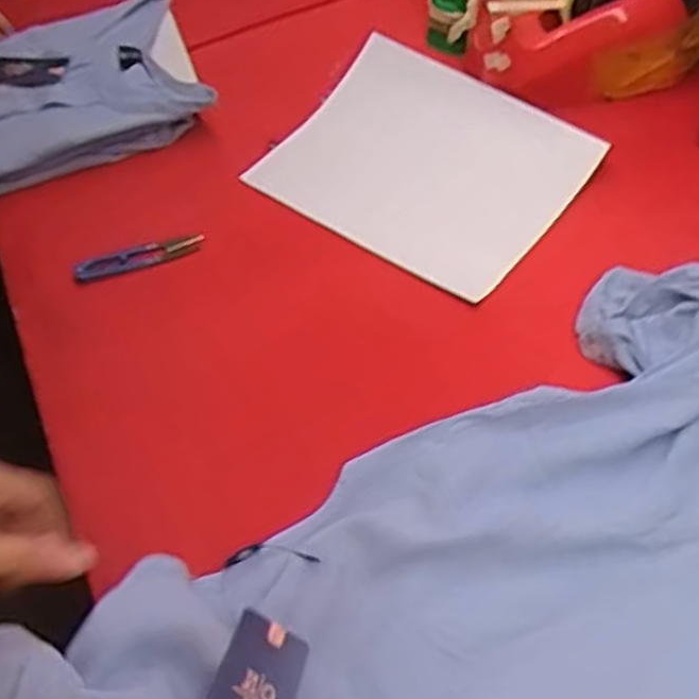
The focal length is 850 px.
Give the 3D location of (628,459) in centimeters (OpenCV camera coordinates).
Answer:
(18.3, 7.2, 55.0)

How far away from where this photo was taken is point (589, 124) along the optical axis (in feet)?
2.508

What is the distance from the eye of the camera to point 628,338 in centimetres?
58.6

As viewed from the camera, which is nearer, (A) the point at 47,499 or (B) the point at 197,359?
(A) the point at 47,499

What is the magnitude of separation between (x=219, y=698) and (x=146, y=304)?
1.223ft

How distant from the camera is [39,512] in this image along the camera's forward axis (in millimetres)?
472

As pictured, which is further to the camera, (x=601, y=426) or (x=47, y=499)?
(x=601, y=426)

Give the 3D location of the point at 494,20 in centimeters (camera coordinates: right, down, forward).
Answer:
(12.3, -28.0, 71.5)

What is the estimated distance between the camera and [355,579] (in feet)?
1.670

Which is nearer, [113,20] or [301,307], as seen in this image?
[301,307]

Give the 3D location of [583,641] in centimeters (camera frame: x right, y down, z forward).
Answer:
(13.6, 17.0, 48.9)

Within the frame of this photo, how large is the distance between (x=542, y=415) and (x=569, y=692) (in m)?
0.175

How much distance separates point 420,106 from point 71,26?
1.268 feet

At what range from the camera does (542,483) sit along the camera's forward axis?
54.4 cm

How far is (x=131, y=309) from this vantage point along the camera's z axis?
0.725m

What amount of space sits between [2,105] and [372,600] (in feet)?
1.910

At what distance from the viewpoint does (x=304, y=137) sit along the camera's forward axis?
778 mm

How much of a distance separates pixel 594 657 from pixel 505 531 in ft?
0.288

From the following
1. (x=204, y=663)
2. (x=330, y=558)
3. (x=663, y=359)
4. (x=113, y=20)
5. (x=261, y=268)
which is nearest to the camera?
(x=204, y=663)

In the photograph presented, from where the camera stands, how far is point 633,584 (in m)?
0.505

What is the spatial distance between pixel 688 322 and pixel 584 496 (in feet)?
0.505

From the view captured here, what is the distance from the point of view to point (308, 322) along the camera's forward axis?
758mm

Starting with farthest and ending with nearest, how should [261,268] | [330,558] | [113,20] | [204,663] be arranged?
[113,20] → [261,268] → [330,558] → [204,663]
